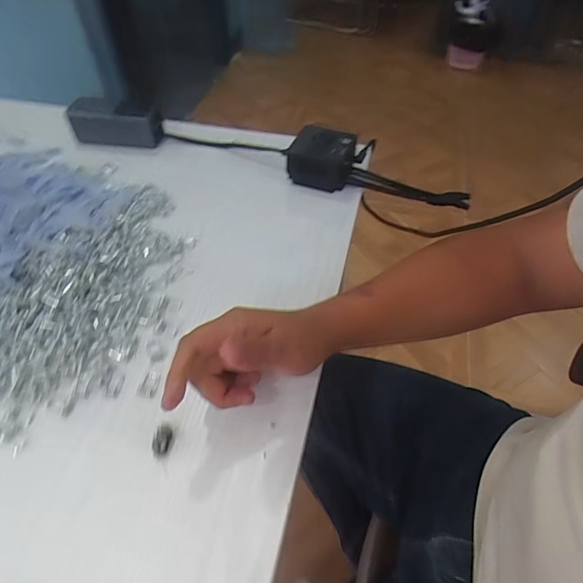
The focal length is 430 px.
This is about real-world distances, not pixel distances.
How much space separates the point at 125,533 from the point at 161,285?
23.9 centimetres

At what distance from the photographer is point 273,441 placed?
364mm

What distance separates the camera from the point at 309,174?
1.907 ft

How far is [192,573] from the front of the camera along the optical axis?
0.299 meters

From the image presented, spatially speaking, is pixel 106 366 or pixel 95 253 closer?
pixel 106 366

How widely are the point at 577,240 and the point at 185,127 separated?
0.551 metres

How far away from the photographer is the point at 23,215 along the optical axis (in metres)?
0.516

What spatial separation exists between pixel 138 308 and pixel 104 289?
0.143ft

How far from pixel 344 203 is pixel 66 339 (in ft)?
1.237

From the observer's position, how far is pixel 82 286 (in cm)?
45.0

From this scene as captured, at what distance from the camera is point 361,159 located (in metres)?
0.613

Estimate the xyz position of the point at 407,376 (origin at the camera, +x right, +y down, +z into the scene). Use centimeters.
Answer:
(16.1, 11.7, 59.8)

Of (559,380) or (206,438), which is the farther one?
(559,380)

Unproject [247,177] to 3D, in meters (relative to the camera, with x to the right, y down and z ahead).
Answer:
(-0.063, -0.162, 0.608)

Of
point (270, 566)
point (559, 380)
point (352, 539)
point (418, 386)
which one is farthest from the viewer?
point (559, 380)

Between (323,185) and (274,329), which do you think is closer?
(274,329)

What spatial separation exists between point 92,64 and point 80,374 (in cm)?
145.5

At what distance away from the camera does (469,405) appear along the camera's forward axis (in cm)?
54.8

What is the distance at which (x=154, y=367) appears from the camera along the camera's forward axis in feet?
1.333

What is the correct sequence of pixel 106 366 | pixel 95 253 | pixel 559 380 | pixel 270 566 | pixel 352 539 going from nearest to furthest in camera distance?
pixel 270 566 < pixel 106 366 < pixel 95 253 < pixel 352 539 < pixel 559 380

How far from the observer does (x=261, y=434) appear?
14.47 inches

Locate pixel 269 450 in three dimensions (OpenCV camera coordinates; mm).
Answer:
(-18, 132, 359)

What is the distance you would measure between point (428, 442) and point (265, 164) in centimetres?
43.4
